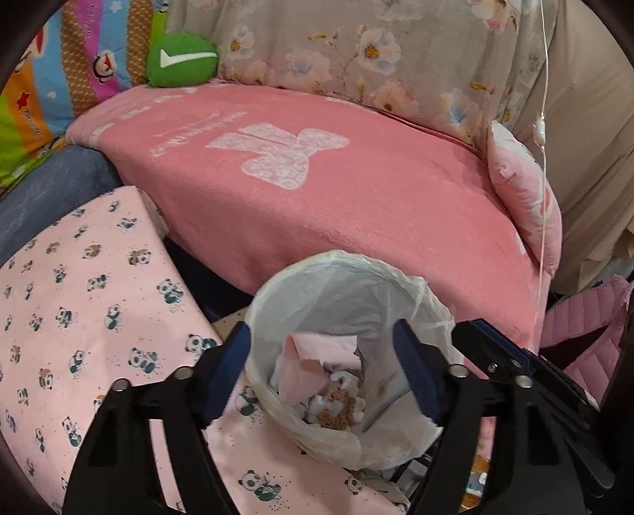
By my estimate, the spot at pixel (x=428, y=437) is 16.8 centimetres from the camera.
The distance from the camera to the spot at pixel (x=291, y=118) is 53.9 centimetres.
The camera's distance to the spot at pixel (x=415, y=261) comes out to 30.6 centimetres.
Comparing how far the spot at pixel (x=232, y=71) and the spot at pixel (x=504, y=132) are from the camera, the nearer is the spot at pixel (x=504, y=132).
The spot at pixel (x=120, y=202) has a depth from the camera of 31.4 centimetres.
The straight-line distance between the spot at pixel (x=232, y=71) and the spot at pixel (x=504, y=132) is 108.3 centimetres.
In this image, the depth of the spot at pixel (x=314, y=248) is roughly 33.4 centimetres.
